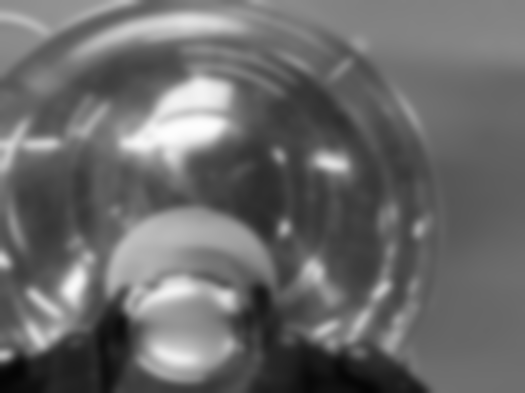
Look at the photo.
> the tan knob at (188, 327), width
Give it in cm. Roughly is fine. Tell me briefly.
Around 4cm, I'd say.
